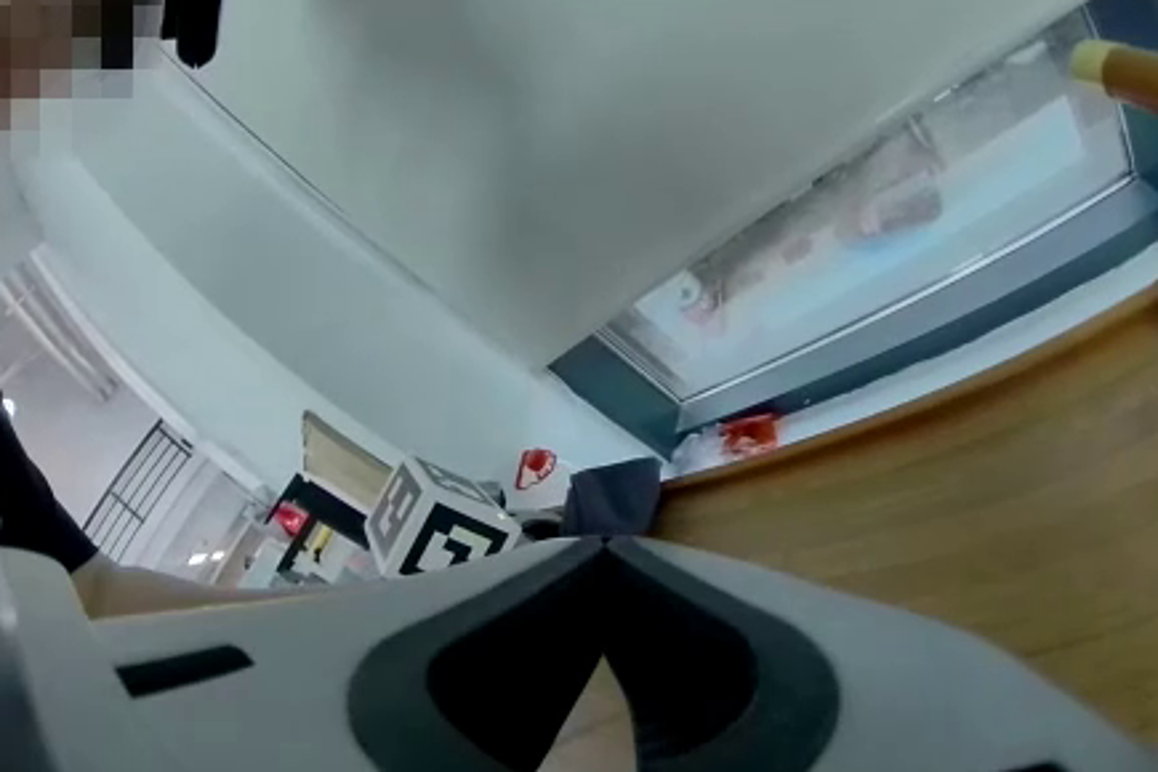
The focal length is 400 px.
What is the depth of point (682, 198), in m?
0.37
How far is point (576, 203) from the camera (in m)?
0.41
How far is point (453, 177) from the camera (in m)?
0.43
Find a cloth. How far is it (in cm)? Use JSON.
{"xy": [613, 491], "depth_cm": 34.2}
